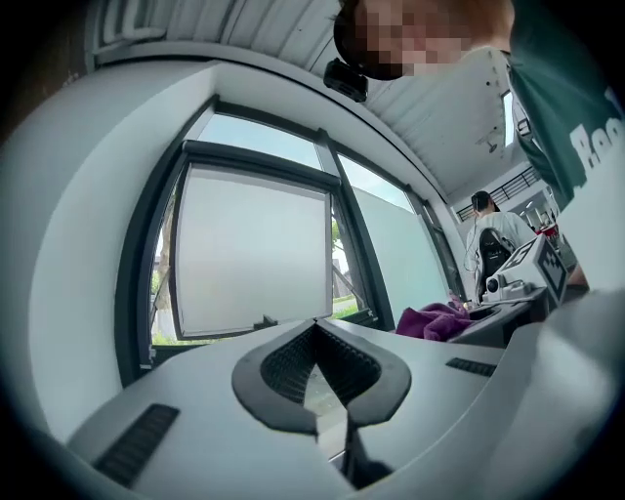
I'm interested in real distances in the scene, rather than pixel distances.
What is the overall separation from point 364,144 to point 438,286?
1.85 meters

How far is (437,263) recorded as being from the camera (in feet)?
5.38

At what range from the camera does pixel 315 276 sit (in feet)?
2.62

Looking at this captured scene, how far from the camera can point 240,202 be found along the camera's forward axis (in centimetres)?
64.2

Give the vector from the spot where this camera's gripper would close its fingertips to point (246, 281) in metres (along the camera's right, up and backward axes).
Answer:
(-0.305, -0.094, -0.499)

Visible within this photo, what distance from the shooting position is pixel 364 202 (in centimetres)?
109.3

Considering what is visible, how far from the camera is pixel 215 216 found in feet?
1.89

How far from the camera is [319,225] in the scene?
0.86 m

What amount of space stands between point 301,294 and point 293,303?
61mm

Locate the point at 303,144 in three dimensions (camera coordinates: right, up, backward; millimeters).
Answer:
(-87, 852, -1053)

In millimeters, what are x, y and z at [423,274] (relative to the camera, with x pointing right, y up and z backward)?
(1099, -266, -1276)

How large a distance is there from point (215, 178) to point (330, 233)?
2.229ft

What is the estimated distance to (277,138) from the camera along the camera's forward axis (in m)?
0.93

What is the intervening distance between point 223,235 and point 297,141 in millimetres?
958

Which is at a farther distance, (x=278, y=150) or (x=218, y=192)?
(x=278, y=150)

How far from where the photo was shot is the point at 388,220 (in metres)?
1.21

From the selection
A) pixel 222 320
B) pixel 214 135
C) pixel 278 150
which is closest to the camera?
pixel 222 320

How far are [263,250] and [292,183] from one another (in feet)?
1.30

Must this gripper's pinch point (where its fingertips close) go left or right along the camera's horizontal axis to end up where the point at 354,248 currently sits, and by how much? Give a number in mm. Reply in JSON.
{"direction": "right", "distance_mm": 197}

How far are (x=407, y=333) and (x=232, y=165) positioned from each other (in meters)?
0.80

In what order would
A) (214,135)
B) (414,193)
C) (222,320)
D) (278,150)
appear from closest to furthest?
(222,320) → (214,135) → (278,150) → (414,193)

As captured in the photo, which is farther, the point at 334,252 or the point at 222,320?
the point at 334,252

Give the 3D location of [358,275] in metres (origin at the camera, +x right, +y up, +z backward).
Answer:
(0.216, -0.132, -0.686)

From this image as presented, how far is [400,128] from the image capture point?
1.37 meters

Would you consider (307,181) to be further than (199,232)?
Yes

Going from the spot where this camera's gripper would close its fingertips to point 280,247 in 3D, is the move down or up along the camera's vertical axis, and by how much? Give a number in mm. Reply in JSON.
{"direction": "up", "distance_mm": 58}

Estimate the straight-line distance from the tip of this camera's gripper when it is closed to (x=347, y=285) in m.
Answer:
0.67
